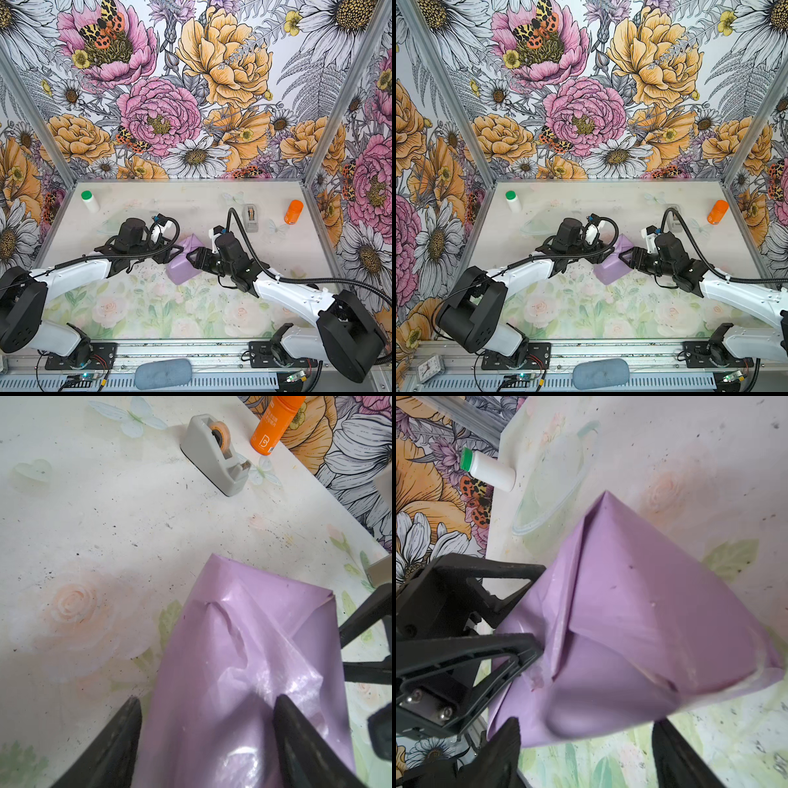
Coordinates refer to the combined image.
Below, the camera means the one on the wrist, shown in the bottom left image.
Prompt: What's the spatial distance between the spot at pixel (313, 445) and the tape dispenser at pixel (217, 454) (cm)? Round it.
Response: 38 centimetres

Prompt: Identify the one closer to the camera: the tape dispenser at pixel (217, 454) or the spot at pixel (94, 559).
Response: the spot at pixel (94, 559)

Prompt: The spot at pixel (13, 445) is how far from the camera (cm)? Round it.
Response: 26 centimetres

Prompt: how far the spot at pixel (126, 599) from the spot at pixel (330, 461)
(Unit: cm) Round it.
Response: 60 centimetres

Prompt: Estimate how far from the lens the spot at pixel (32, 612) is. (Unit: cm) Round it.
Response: 20 centimetres

